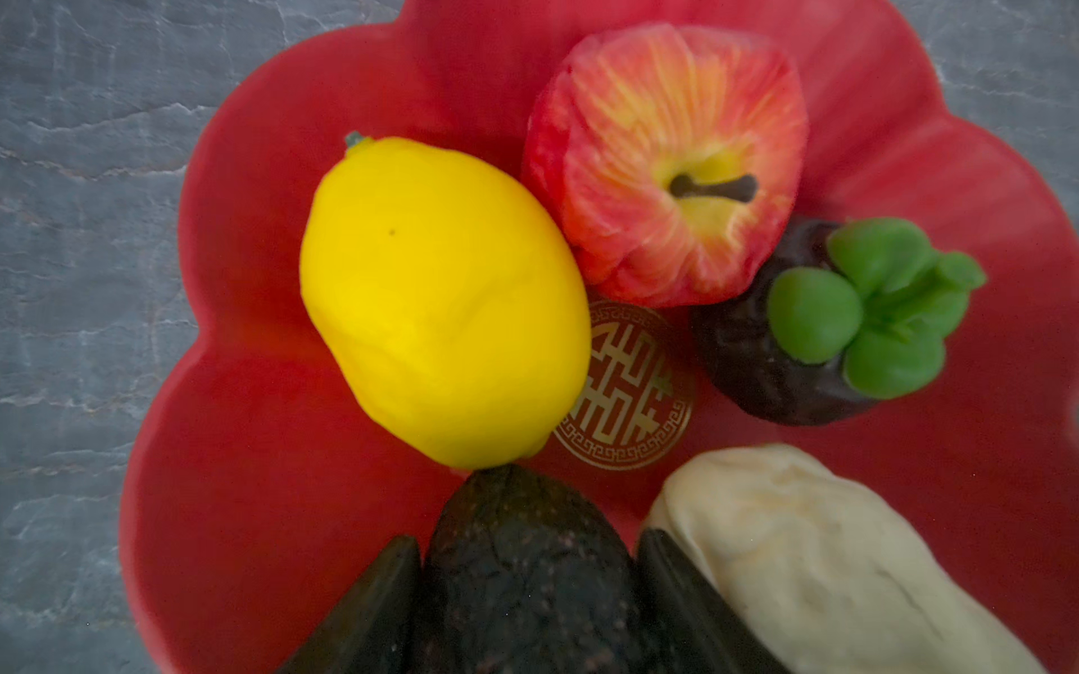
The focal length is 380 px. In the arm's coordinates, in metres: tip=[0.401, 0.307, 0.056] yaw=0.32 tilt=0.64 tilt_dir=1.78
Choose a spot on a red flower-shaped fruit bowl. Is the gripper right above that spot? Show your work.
Red flower-shaped fruit bowl: at (234, 524)
Spot straight below the gripper: (523, 549)
Error right in the picture ≈ -0.068 m
Error up in the picture ≈ 0.008 m
Picture right, in the arm's axes = (cos(yaw), sin(yaw)) = (cos(0.32), sin(0.32)) = (0.949, 0.315)
Picture up, in the arm's axes = (-sin(yaw), cos(yaw)) = (-0.315, 0.949)
Move = error right · picture right + error up · picture up = -0.068 · (0.949, 0.315) + 0.008 · (-0.315, 0.949) = (-0.067, -0.014) m
Target = tip + move = (0.401, 0.307) + (-0.067, -0.014) = (0.334, 0.293) m
Length of the move = √((-0.067)² + (-0.014)²) = 0.068 m
Lined up (within 0.02 m)? 0.068 ≥ 0.02, so no
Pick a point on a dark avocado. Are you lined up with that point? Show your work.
Dark avocado: at (525, 561)
Spot straight below the gripper: (523, 549)
Error right in the picture ≈ -0.002 m
Error up in the picture ≈ 0.006 m, after correcting for the viewing angle (in raw pixels, the point is below the landing spot)
Picture right, in the arm's axes = (cos(yaw), sin(yaw)) = (cos(0.32), sin(0.32)) = (0.949, 0.315)
Picture up, in the arm's axes = (-sin(yaw), cos(yaw)) = (-0.315, 0.949)
Move = error right · picture right + error up · picture up = -0.002 · (0.949, 0.315) + 0.006 · (-0.315, 0.949) = (-0.004, 0.005) m
Target = tip + move = (0.401, 0.307) + (-0.004, 0.005) = (0.397, 0.312) m
Length of the move = √((-0.004)² + 0.005²) = 0.006 m
Lined up (within 0.02 m)? 0.006 < 0.02, so yes
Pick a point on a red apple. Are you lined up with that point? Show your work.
Red apple: at (665, 169)
Spot straight below the gripper: (523, 549)
Error right in the picture ≈ 0.027 m
Error up in the picture ≈ 0.078 m
Picture right, in the arm's axes = (cos(yaw), sin(yaw)) = (cos(0.32), sin(0.32)) = (0.949, 0.315)
Picture up, in the arm's axes = (-sin(yaw), cos(yaw)) = (-0.315, 0.949)
Move = error right · picture right + error up · picture up = 0.027 · (0.949, 0.315) + 0.078 · (-0.315, 0.949) = (0.001, 0.083) m
Target = tip + move = (0.401, 0.307) + (0.001, 0.083) = (0.402, 0.390) m
Length of the move = √(0.001² + 0.083²) = 0.083 m
Lined up (within 0.02 m)? 0.083 ≥ 0.02, so no
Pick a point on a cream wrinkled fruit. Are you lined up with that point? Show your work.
Cream wrinkled fruit: at (817, 554)
Spot straight below the gripper: (523, 549)
Error right in the picture ≈ 0.062 m
Error up in the picture ≈ 0.004 m
Picture right, in the arm's axes = (cos(yaw), sin(yaw)) = (cos(0.32), sin(0.32)) = (0.949, 0.315)
Picture up, in the arm's axes = (-sin(yaw), cos(yaw)) = (-0.315, 0.949)
Move = error right · picture right + error up · picture up = 0.062 · (0.949, 0.315) + 0.004 · (-0.315, 0.949) = (0.058, 0.023) m
Target = tip + move = (0.401, 0.307) + (0.058, 0.023) = (0.459, 0.330) m
Length of the move = √(0.058² + 0.023²) = 0.062 m
Lined up (within 0.02 m)? 0.062 ≥ 0.02, so no
